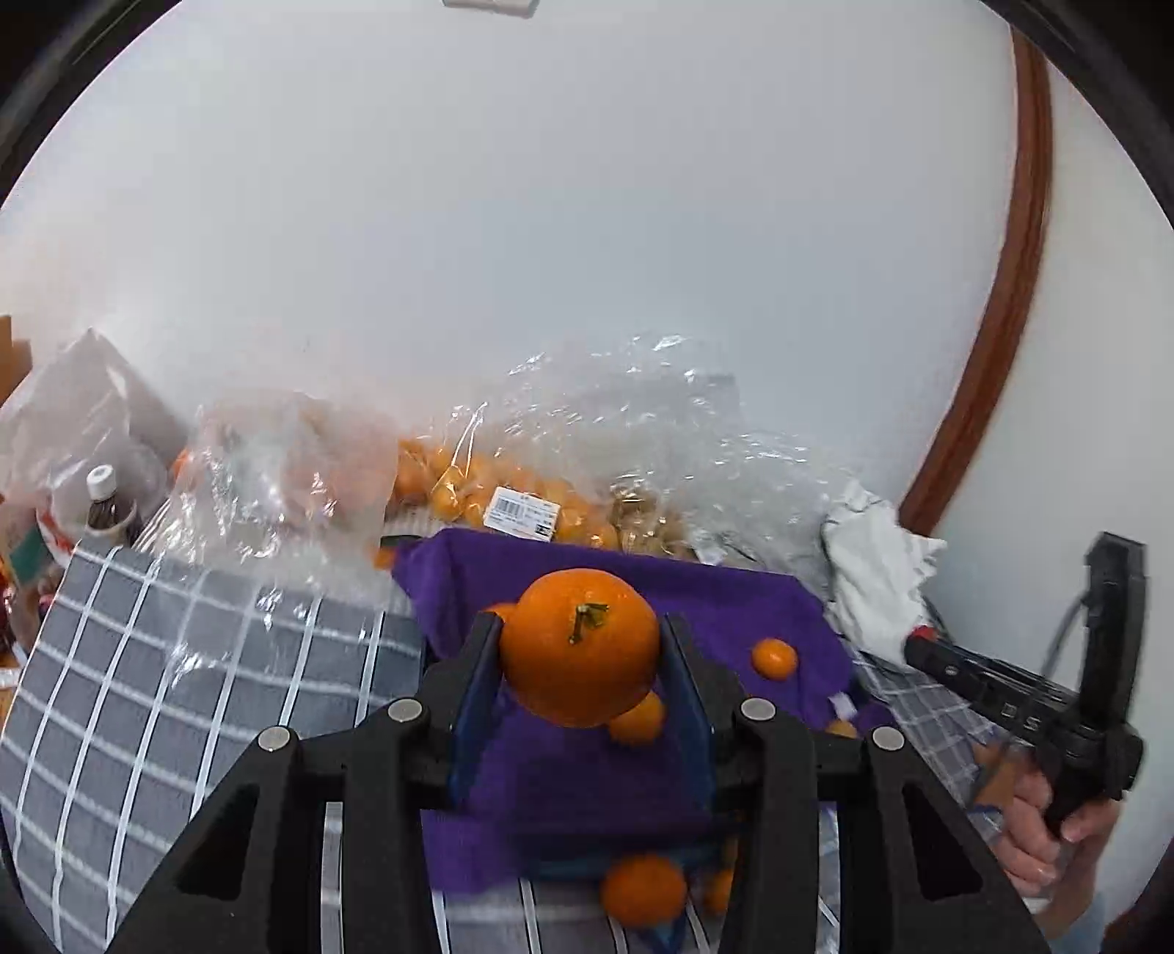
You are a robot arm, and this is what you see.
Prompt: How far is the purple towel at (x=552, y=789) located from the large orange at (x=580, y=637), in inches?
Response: The segment joining the purple towel at (x=552, y=789) and the large orange at (x=580, y=637) has a length of 6.1 in.

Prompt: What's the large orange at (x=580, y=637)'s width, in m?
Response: Edge to edge, the large orange at (x=580, y=637) spans 0.040 m.

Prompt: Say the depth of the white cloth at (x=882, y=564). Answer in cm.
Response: Along the camera's viewing axis, the white cloth at (x=882, y=564) is 39.4 cm out.

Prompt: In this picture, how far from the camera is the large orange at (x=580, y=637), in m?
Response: The range from the camera to the large orange at (x=580, y=637) is 0.106 m.

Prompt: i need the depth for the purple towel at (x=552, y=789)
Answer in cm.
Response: The z-distance from the camera to the purple towel at (x=552, y=789) is 20.5 cm.

